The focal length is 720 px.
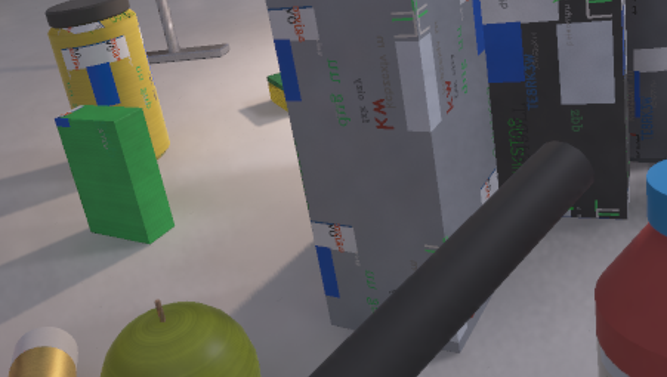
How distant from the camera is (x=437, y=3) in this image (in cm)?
30.7

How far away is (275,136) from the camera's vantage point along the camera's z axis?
2.192ft

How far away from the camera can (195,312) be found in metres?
0.315

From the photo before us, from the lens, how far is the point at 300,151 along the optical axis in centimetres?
35.2

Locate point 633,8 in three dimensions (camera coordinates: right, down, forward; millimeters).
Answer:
(187, -113, 457)

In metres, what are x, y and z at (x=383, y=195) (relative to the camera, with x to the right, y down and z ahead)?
(0.023, 0.003, 0.340)

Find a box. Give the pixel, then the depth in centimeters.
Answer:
(559, 55), 41.3 centimeters

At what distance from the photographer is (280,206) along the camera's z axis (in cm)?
53.7

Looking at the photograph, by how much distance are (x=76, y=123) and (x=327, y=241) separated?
0.230 metres

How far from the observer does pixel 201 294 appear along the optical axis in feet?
1.463

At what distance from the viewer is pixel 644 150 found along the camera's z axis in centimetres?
49.7

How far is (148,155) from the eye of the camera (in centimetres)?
50.4
